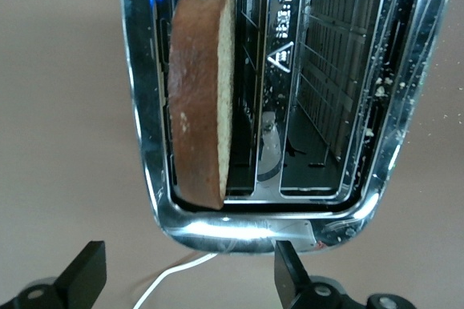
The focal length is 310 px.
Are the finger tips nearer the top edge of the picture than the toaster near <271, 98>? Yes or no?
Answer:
no
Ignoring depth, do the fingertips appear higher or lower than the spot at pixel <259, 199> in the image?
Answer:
lower
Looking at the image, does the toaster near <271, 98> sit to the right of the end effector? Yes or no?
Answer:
yes
